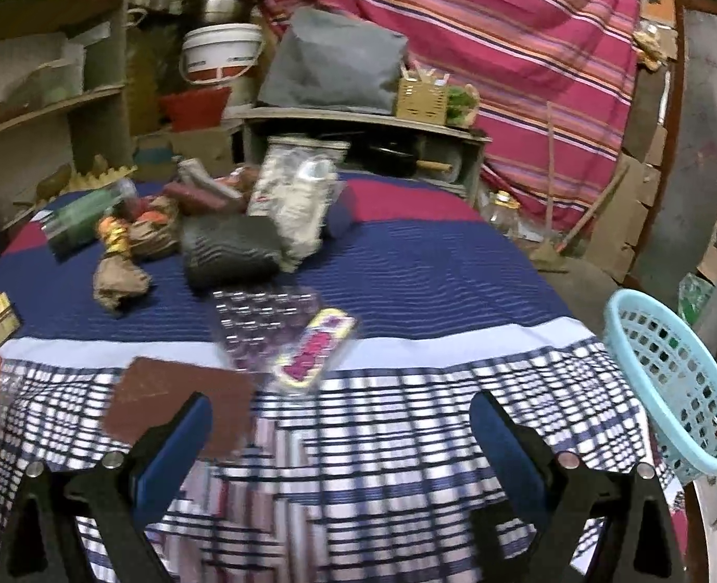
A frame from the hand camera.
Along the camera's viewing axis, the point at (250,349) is 18 centimeters out.
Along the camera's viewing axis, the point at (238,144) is 85 centimeters out.
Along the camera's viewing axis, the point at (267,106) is 99 centimeters out.
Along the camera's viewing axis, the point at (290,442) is 15 centimeters out.
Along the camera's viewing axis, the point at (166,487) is 6 centimeters out.
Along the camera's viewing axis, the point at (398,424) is 16 centimeters out.
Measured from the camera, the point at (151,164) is 76 centimeters away.
